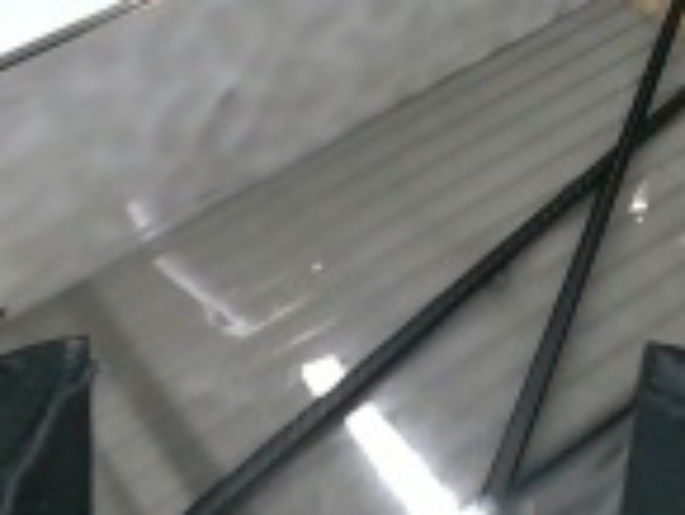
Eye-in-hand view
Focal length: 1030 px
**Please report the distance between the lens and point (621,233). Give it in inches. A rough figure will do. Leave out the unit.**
11

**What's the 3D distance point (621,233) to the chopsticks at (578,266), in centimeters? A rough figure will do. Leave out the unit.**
2

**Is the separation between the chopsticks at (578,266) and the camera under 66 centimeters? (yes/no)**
Yes

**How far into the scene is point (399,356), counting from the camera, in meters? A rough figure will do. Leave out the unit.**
0.27

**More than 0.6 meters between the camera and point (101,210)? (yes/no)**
No

